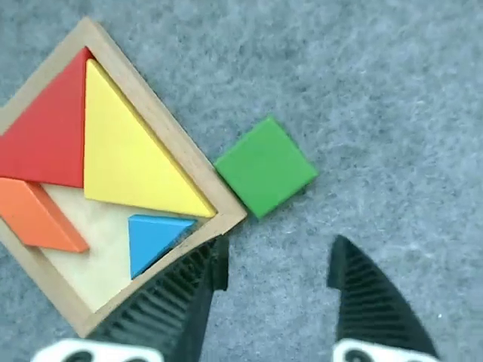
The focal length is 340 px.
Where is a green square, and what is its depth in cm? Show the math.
Pixel: (264, 167)
Edge pixels: (240, 139), (289, 197)
Size in the image = √((289 - 240)² + (197 - 139)²) = 76 px
Actual size ≈ 3.6 cm
Distance from the camera = focal length × actual size / size in the image = 340 × 3.6 / 76 = 16.1 cm
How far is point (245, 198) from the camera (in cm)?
16.2
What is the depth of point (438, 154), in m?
0.153
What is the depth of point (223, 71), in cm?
16.3
